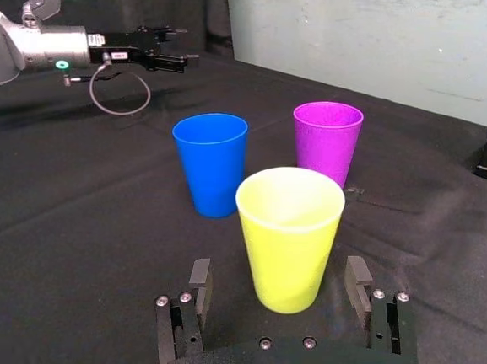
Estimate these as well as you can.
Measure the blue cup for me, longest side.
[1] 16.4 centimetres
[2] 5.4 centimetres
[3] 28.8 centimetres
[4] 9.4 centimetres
[4]
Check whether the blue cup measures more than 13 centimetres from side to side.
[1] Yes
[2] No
[2]
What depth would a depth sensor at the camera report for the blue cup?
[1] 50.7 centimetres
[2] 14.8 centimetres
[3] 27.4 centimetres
[3]
